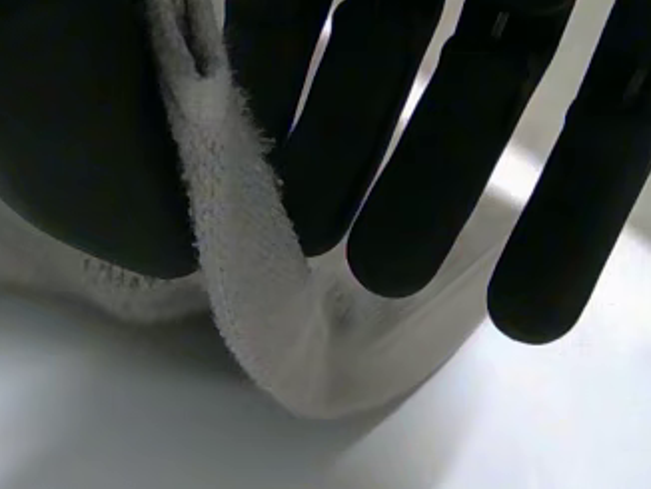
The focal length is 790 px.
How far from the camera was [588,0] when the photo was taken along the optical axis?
532mm

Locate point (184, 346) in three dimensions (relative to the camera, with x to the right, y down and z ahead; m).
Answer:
(-0.038, 0.027, 0.208)

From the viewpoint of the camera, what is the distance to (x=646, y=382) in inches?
14.61

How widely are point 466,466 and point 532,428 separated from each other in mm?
51

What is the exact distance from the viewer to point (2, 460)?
0.154 metres

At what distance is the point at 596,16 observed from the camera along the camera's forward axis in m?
0.531

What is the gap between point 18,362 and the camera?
0.580 ft

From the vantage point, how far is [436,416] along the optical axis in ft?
0.822

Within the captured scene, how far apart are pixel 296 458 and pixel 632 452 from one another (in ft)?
0.543

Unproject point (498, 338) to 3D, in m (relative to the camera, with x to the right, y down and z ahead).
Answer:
(0.069, 0.038, 0.318)

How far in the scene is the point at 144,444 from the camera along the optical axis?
0.581 feet

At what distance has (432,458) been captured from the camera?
0.231 meters

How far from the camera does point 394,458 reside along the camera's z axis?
221 millimetres

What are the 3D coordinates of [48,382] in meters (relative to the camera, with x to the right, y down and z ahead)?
(-0.064, 0.032, 0.177)
